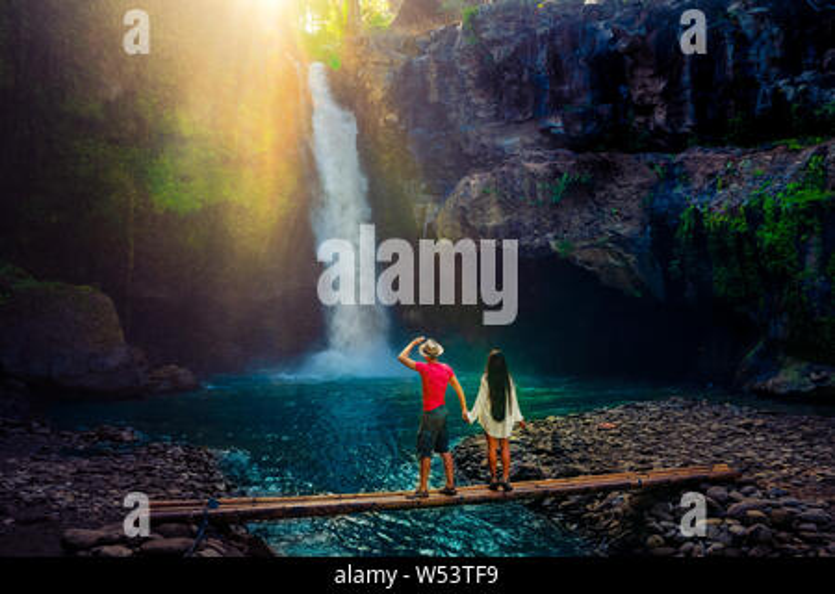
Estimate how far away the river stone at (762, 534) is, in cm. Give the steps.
Edge pixels: (748, 533), (773, 533)
Physical size ≈ 27.4 cm
Apparent size = 773 - 748 = 25 px
Focal length ≈ 500 px
Distance from the camera = focal length × physical size / apparent size = 500 × 27.4 / 25 = 548.0 cm
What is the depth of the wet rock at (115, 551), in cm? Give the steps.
Edge pixels: (92, 551), (133, 551)
Physical size ≈ 40.4 cm
Apparent size = 133 - 92 = 41 px
Distance from the camera = focal length × physical size / apparent size = 500 × 40.4 / 41 = 492.7 cm
